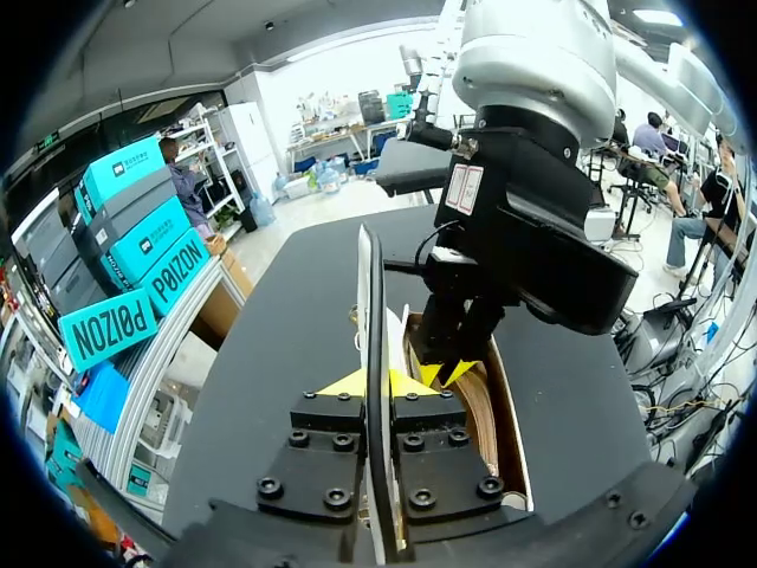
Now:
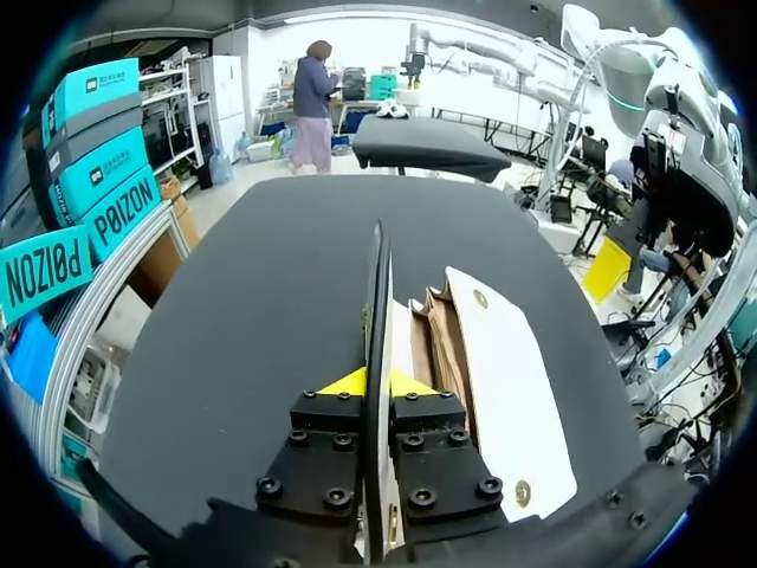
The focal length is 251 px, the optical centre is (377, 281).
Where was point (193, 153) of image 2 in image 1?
[232, 200]
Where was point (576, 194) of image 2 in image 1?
[606, 175]
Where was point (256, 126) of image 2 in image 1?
[288, 164]
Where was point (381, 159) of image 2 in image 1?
[405, 186]
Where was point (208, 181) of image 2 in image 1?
[253, 224]
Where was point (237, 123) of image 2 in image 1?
[268, 165]
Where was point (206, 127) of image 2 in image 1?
[239, 173]
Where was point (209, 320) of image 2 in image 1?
[265, 359]
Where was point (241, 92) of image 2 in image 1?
[266, 136]
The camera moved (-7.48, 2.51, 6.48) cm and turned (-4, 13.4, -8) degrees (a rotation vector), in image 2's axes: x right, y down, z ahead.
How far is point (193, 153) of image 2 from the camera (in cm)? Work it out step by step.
Same point in image 1: (232, 200)
Lens distortion: too large to triangulate
Depth by eye ≈ 256.6 cm
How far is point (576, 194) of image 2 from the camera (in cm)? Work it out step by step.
Same point in image 1: (606, 175)
Lens distortion: too large to triangulate
Depth by eye ≈ 280.8 cm
